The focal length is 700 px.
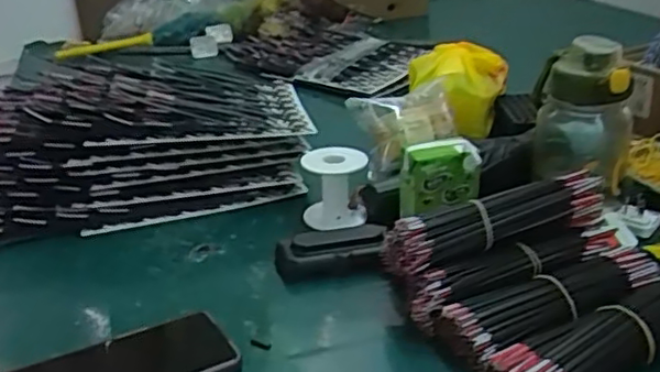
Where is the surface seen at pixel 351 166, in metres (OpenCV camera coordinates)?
(0.021, -0.018, 0.670)

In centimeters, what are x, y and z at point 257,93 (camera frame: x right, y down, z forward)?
(-8.8, -11.3, 84.9)

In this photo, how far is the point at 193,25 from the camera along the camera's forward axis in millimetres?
1216

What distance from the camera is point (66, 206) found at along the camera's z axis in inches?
27.45

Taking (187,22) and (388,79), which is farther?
(187,22)

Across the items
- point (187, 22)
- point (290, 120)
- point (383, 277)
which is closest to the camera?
point (383, 277)

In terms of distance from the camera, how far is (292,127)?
0.733 metres

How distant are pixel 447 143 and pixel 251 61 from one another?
2.019 feet

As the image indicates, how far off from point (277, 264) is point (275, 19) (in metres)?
0.726

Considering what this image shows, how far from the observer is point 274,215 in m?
0.709

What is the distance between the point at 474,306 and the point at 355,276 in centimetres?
13.1

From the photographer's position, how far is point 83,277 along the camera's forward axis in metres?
0.632

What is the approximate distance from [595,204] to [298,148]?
0.308 meters

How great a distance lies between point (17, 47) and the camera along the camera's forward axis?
1.340 m

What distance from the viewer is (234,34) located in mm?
1264

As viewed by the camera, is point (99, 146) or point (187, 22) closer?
point (99, 146)

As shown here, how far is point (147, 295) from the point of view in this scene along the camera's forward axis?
0.608 metres

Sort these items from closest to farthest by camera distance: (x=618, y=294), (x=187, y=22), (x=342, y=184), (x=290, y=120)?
(x=618, y=294) < (x=342, y=184) < (x=290, y=120) < (x=187, y=22)

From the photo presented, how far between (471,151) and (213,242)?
25.4 cm

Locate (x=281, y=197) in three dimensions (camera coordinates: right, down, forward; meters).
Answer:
(-0.052, 0.012, 0.742)

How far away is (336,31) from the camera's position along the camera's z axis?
1.208 metres

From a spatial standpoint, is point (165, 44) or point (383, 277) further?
point (165, 44)

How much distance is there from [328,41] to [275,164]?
1.658 ft
